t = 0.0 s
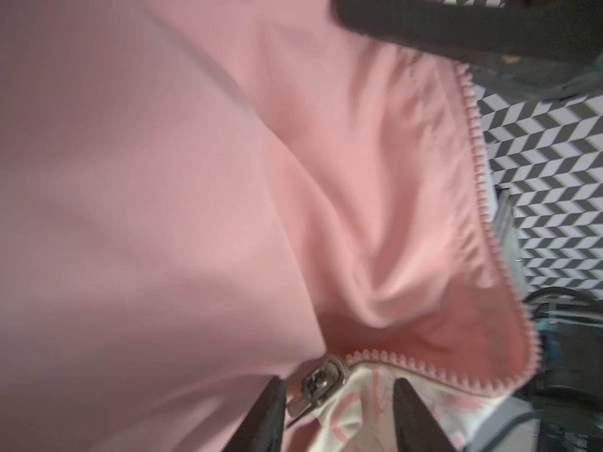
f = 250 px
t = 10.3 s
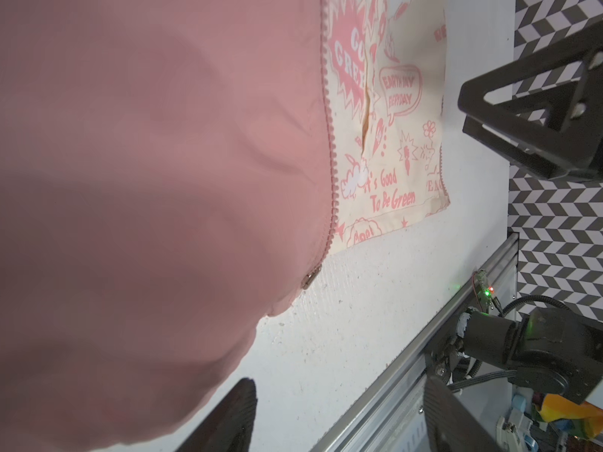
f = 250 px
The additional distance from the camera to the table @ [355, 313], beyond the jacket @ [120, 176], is 14.6 cm.
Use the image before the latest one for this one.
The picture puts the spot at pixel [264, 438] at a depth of 6.7 cm.
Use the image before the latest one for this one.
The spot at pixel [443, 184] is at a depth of 9.2 cm.
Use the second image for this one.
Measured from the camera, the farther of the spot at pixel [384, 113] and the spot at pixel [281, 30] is the spot at pixel [384, 113].
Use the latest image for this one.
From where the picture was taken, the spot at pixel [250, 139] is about 9.8 cm away.
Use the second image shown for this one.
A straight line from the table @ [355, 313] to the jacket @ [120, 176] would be 20.1 cm long.
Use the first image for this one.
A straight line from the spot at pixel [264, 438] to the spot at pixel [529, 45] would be 12.1 cm long.
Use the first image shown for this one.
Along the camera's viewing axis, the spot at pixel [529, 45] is 6.2 cm out.
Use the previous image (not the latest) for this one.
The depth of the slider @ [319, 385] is 9.4 cm.
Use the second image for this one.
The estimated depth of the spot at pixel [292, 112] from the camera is 10.8 cm.
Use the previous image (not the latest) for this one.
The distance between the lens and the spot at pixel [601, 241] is 38.3 cm.
